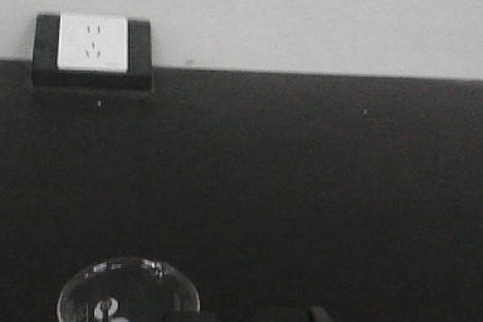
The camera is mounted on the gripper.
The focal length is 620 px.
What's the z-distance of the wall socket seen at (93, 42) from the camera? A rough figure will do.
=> 79 centimetres.
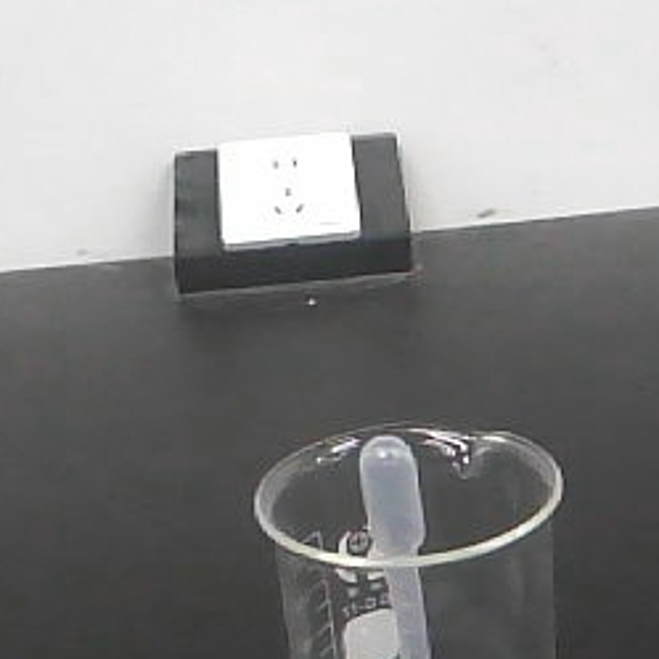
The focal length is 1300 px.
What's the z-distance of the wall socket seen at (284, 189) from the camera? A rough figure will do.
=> 81 centimetres.
